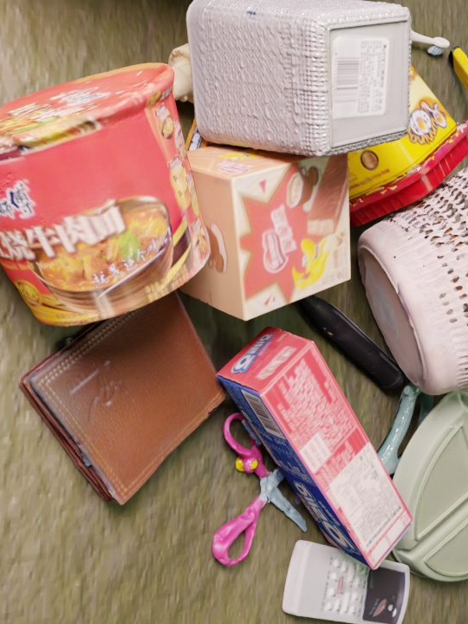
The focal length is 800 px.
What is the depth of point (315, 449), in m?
0.565
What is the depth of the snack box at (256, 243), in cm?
52.2
